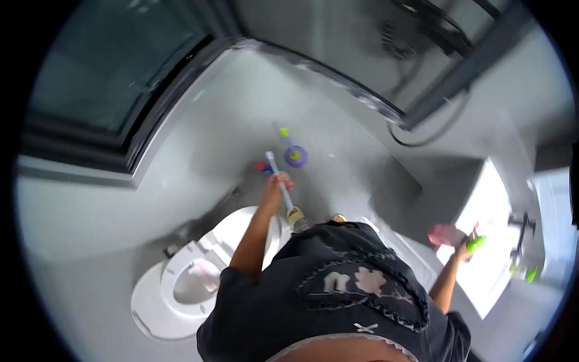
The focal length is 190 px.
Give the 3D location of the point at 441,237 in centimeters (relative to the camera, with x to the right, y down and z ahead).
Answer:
(50.8, 20.0, 51.1)

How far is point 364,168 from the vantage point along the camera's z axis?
1305mm

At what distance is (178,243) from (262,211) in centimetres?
89.1

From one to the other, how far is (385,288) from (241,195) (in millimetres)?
1356

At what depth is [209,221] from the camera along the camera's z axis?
116.4 cm

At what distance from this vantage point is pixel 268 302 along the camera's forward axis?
184mm

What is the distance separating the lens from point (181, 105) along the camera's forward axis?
54.4 cm

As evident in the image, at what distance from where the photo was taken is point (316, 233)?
39.5 cm

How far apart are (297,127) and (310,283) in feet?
4.01

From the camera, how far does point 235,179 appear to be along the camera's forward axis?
1306 mm

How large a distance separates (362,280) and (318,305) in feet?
0.31

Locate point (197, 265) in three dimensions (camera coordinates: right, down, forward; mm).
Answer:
(-573, 455, 829)

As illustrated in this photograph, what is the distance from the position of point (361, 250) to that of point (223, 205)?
1204 millimetres

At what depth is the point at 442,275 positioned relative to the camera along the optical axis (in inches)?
14.79

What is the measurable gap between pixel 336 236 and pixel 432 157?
0.76m

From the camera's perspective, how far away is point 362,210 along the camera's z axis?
52.88 inches

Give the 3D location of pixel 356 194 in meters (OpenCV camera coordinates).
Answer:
(0.399, 0.090, 1.323)

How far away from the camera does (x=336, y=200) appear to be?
1368 millimetres
